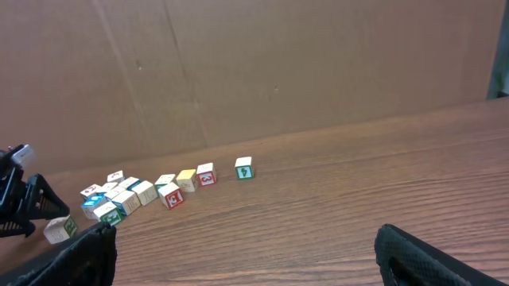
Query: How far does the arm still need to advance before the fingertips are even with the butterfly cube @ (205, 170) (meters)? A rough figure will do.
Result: 0.35 m more.
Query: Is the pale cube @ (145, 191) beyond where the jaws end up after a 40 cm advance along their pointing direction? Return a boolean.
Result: False
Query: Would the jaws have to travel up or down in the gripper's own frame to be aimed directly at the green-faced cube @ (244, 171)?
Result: Go down.
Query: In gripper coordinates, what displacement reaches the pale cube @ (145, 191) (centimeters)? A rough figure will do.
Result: Move 19 cm left, 21 cm down and 31 cm forward.
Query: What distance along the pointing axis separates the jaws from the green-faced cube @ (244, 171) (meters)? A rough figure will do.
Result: Estimated 0.34 m.
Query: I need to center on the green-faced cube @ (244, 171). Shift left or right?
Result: Left, judging by the image.
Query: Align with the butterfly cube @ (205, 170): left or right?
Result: Left, I think.
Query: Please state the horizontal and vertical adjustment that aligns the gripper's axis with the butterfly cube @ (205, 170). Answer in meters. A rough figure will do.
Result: Move 0.09 m left and 0.18 m down.
